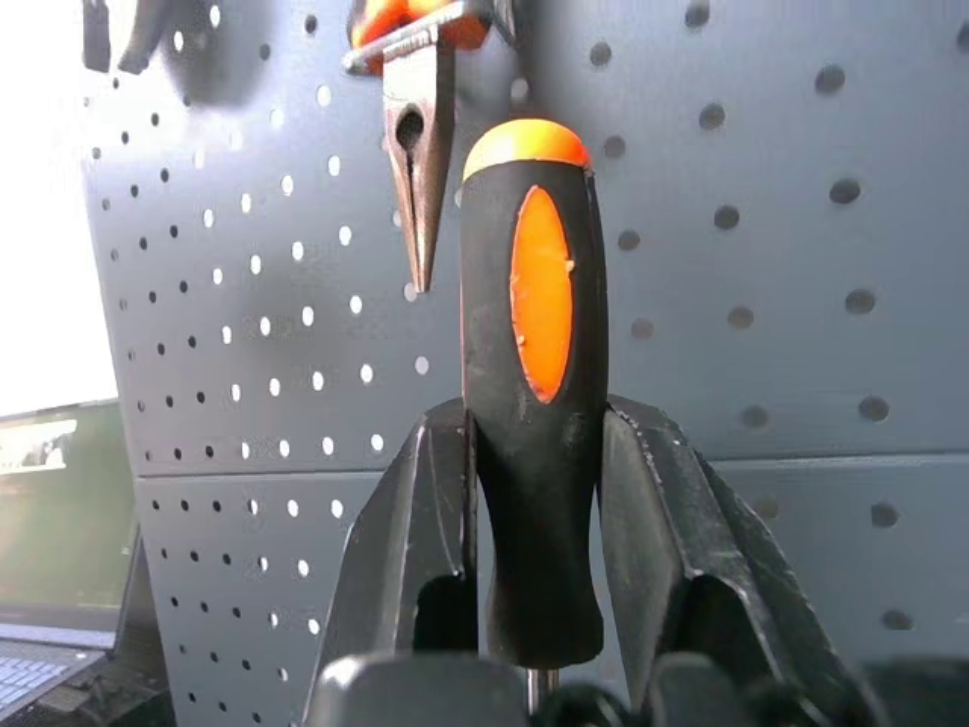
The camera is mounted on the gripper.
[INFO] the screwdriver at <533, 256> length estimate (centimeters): 8.9
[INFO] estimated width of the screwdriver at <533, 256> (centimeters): 2.0
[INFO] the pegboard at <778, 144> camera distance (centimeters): 14.6
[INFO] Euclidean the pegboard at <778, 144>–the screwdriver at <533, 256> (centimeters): 9.7
